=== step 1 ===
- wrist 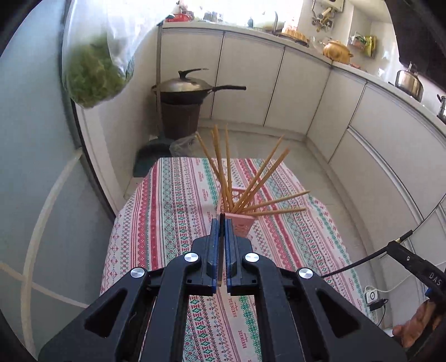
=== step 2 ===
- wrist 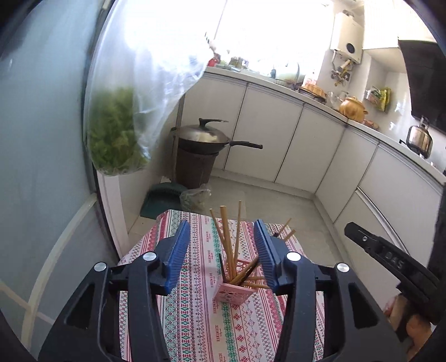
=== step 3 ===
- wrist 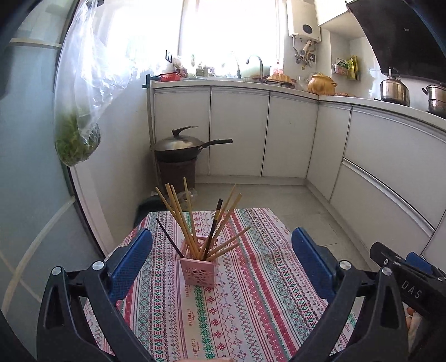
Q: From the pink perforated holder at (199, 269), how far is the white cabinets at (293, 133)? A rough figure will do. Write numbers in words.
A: One thousand one hundred seventy-four millimetres.
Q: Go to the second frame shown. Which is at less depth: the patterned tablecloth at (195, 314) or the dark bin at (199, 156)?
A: The patterned tablecloth.
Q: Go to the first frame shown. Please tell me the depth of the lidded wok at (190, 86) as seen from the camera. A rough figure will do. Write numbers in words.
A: Seven hundred sixty-eight millimetres.
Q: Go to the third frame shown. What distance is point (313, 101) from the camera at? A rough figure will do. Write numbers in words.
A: One thousand sixty-seven millimetres.
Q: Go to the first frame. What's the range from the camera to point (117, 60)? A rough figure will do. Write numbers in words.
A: One hundred nineteen millimetres.
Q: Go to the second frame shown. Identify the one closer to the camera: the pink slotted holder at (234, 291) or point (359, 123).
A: The pink slotted holder at (234, 291).
